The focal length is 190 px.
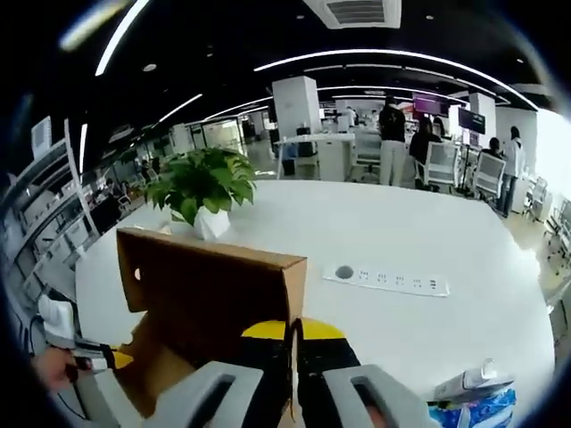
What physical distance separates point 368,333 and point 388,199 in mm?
575

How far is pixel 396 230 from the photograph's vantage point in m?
0.512

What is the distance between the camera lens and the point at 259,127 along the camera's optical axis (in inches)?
211.01

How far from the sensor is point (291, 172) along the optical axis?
393.4 cm

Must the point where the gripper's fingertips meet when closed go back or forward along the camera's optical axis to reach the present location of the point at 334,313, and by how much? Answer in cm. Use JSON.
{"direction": "forward", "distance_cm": 19.9}

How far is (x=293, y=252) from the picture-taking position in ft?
1.620

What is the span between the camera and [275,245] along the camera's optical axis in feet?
1.742

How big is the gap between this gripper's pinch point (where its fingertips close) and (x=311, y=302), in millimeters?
243

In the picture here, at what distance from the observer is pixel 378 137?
245.4cm

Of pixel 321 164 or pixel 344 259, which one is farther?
pixel 321 164

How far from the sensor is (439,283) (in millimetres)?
322

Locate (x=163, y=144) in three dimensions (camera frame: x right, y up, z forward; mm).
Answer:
(-4187, 2771, 4587)

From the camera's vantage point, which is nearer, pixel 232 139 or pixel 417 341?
pixel 417 341

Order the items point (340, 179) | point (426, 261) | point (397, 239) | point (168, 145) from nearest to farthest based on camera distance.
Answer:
point (426, 261), point (397, 239), point (340, 179), point (168, 145)

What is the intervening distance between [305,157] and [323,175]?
4.346 feet

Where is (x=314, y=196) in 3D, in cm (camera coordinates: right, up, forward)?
(9.0, 14.3, 79.0)

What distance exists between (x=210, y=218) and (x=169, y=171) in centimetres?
21.1

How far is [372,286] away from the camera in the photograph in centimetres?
36.2

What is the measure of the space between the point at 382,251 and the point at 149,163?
6066 mm

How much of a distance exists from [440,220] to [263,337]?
0.694m

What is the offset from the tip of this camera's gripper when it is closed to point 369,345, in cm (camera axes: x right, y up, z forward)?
(11.7, -13.8, 12.9)

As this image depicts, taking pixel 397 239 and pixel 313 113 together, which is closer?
pixel 397 239

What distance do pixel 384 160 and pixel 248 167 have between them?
242.4 centimetres

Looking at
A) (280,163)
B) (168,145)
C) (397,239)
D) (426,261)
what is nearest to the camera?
(426,261)

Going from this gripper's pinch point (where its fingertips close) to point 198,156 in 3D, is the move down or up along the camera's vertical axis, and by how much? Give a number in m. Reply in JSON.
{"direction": "up", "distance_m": 0.262}

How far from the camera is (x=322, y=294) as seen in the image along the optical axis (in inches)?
14.49

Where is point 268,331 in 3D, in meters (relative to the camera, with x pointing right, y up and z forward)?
(-0.012, -0.052, 0.087)
